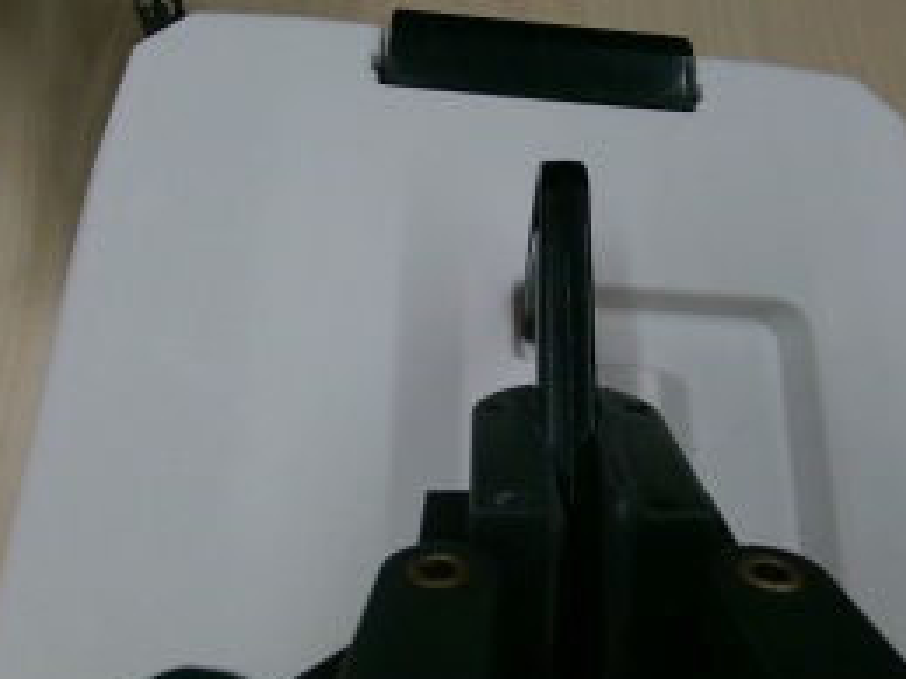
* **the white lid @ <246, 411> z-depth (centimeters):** 11
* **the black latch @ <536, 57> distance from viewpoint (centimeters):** 15
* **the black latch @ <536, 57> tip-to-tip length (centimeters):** 6
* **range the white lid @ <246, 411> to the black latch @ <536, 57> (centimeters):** 9
